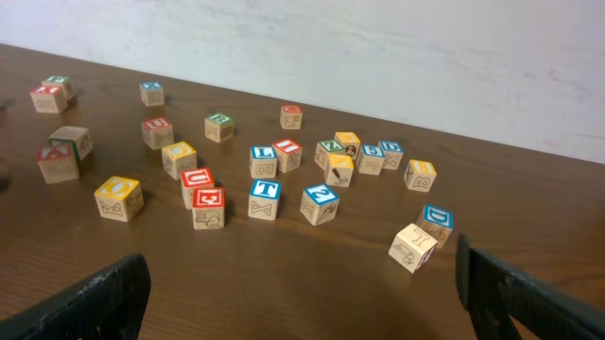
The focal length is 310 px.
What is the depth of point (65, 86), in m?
0.473
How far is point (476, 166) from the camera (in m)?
0.495
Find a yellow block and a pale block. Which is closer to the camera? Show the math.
Yellow block: pixel (177, 150), depth: about 35.7 cm
Pale block: pixel (319, 199), depth: about 32.0 cm
Depths: 32.0 < 35.7
Closer: pale block
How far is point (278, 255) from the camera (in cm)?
29.1
